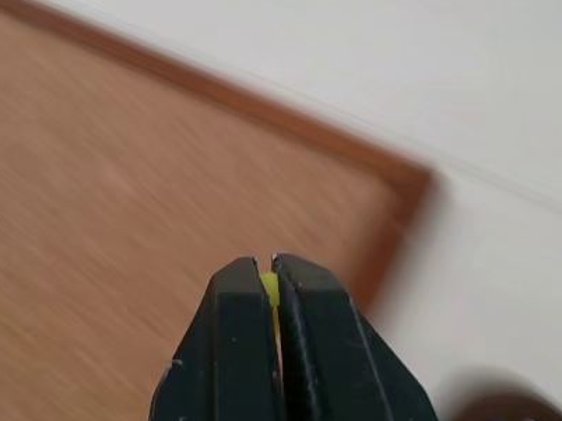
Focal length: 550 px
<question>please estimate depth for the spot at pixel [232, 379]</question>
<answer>64 mm</answer>
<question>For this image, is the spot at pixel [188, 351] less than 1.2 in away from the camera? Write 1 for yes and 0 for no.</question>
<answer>0</answer>
